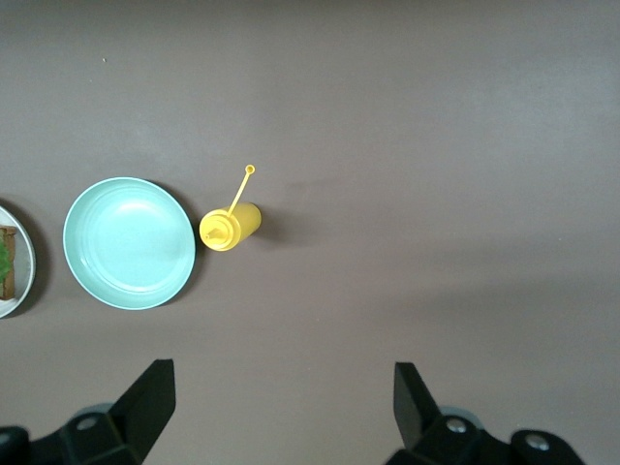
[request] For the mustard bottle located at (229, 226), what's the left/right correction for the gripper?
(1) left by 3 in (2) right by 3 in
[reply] (1) left by 3 in
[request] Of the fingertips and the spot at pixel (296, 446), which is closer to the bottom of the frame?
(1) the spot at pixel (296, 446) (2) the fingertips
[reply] (1) the spot at pixel (296, 446)
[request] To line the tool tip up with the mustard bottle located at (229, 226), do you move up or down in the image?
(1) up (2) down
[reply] (1) up
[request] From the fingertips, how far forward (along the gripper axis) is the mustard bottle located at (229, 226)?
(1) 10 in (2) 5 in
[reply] (1) 10 in
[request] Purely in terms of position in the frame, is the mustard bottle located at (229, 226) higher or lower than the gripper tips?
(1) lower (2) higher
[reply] (2) higher
